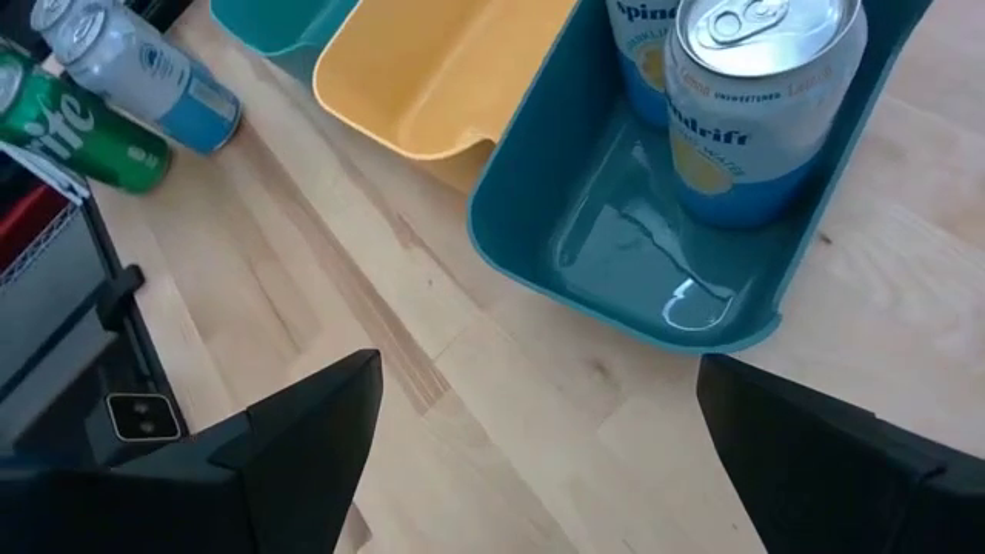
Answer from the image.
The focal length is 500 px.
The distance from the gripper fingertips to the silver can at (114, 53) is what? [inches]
16.8 inches.
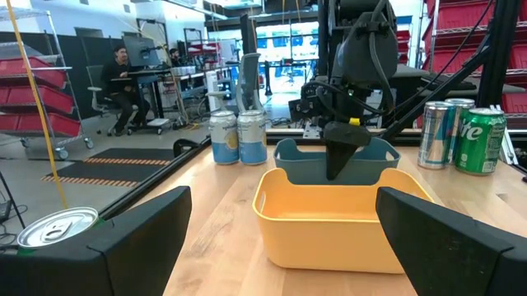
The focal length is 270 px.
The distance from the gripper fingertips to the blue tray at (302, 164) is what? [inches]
12.5 inches.
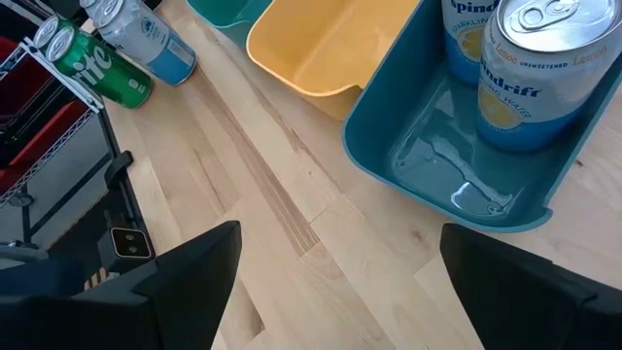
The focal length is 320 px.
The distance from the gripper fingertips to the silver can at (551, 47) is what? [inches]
5.7 inches.
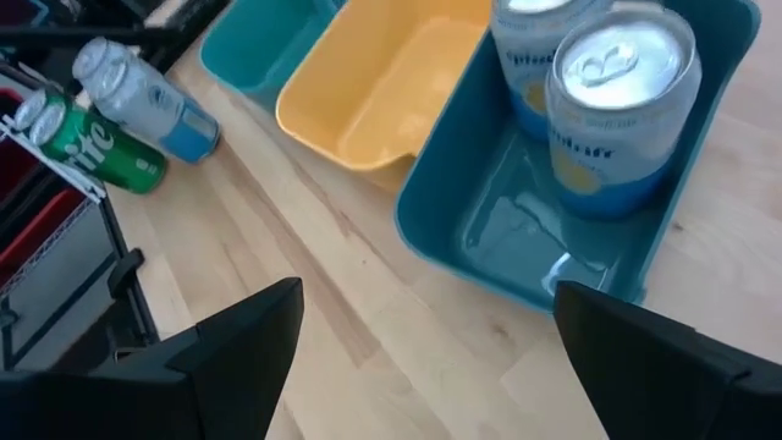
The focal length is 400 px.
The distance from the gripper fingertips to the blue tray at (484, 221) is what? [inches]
8.0 inches.
